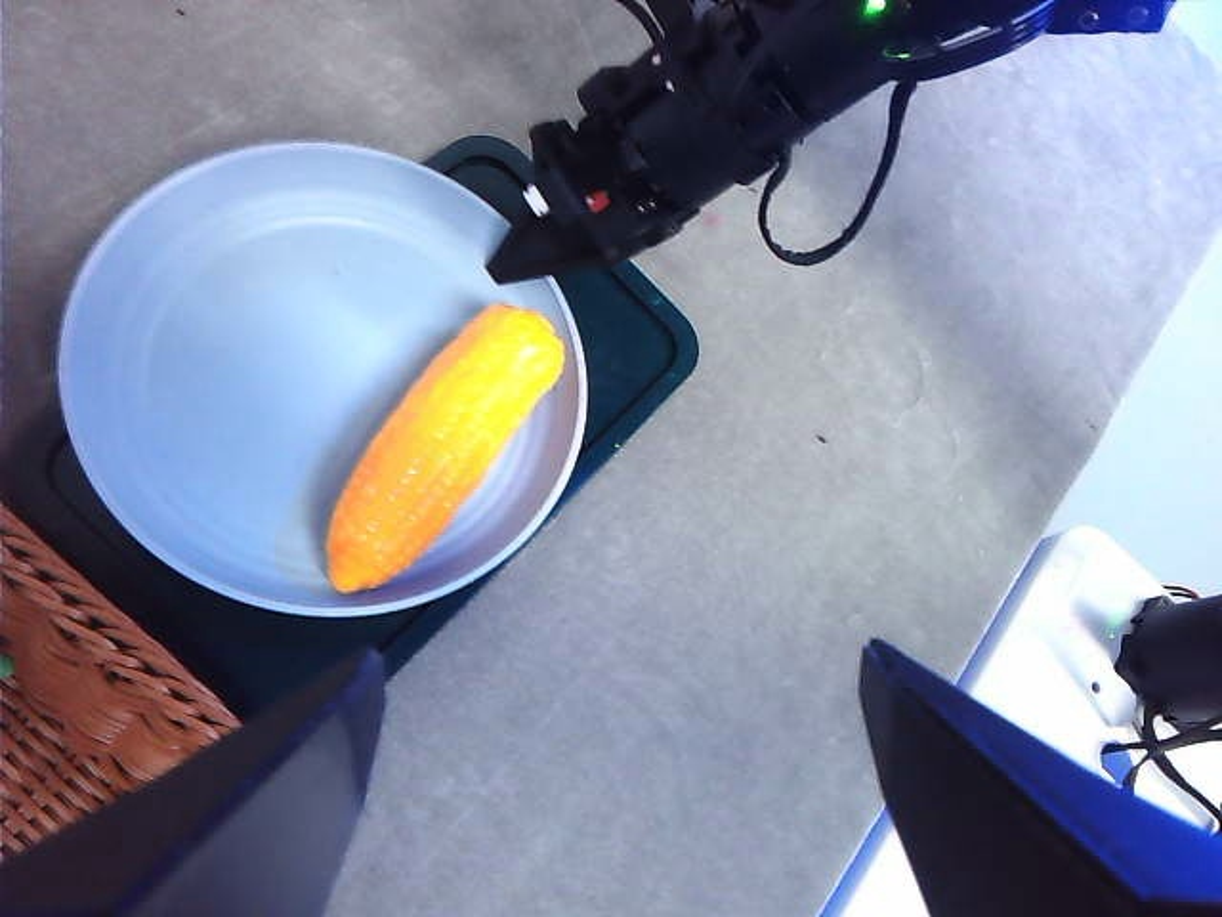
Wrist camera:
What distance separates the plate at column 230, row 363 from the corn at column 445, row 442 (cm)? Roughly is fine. 10
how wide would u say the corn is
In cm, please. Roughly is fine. 5
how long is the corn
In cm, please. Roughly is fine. 14
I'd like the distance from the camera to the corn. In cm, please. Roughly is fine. 34
